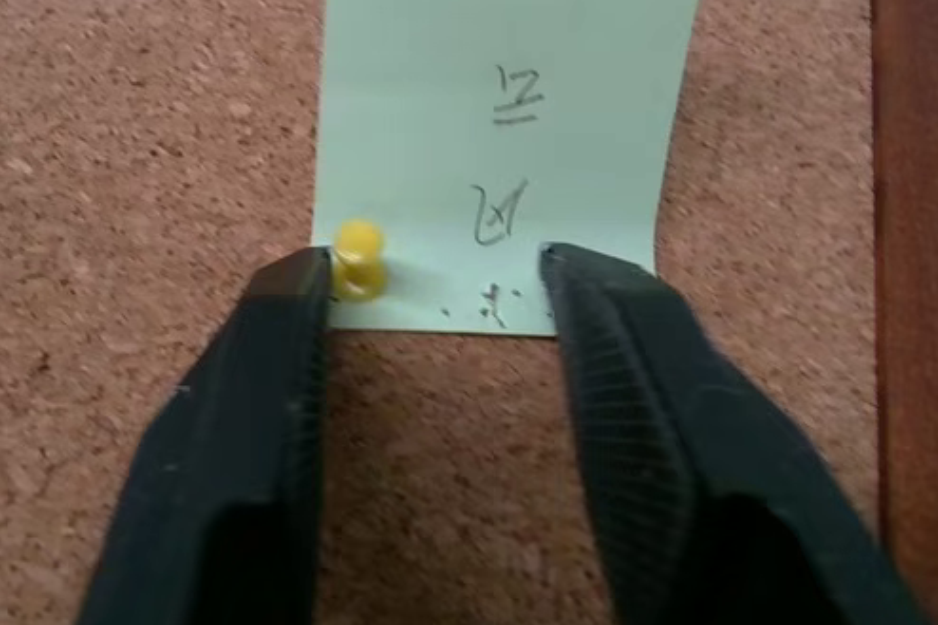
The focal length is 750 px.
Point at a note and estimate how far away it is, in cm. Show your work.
Location: (515, 33)
Opposite edges: (323, 50), (683, 71)
Apparent span = √((683 − 323)² + (71 − 50)²) = 361 px
Real span ≈ 4.8 cm
Distance from the camera = focal length × real span / apparent span = 750 × 4.8 / 361 = 10.0 cm
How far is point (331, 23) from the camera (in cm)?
10.0
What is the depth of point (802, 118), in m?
0.127
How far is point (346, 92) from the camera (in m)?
0.105
